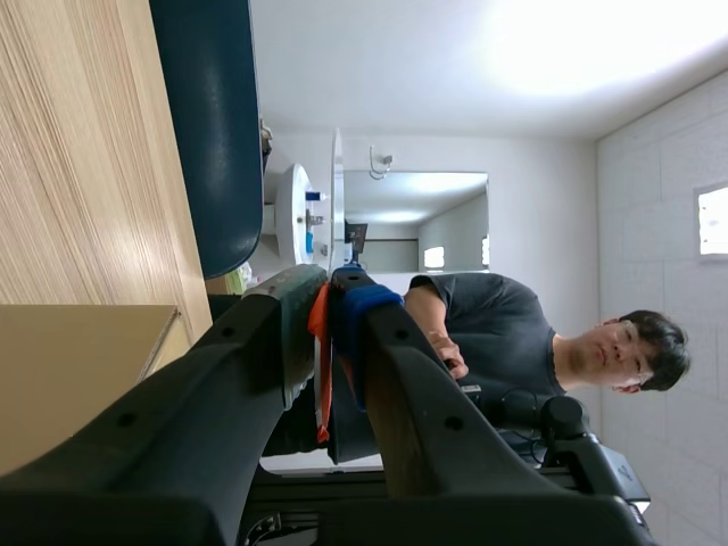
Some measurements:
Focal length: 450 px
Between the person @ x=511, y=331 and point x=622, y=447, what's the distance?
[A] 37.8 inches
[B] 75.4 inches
B
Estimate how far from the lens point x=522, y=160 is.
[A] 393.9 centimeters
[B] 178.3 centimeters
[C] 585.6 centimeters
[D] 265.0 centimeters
D
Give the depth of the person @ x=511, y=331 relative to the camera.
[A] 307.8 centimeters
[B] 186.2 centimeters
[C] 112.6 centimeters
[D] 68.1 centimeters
C
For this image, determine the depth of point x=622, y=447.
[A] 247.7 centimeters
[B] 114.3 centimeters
A
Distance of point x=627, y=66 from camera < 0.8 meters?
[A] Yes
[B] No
B
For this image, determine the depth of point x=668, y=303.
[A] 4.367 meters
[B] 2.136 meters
B
